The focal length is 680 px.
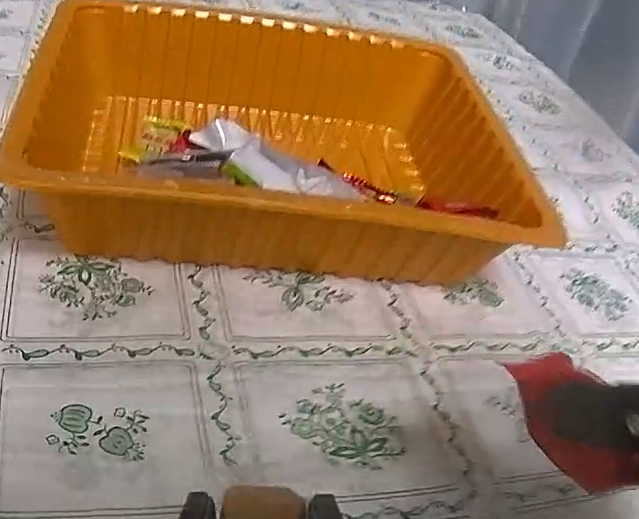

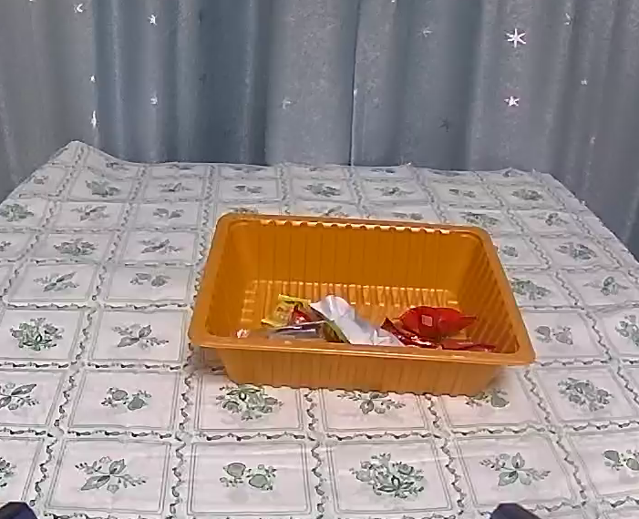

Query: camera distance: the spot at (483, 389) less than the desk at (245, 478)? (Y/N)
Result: N
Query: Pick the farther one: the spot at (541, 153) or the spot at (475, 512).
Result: the spot at (541, 153)
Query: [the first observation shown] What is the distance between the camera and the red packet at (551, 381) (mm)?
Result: approx. 207 mm
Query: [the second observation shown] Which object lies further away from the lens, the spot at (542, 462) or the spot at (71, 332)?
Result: the spot at (71, 332)
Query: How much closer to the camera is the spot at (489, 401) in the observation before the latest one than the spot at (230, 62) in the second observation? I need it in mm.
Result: 698 mm
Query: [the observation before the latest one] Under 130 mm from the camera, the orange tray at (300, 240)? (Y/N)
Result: N
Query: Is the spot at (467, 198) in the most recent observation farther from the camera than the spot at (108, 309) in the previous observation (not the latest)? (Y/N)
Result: Y
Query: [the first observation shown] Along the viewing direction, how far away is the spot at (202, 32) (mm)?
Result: approx. 426 mm
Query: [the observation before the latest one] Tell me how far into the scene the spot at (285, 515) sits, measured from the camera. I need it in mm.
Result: approx. 133 mm
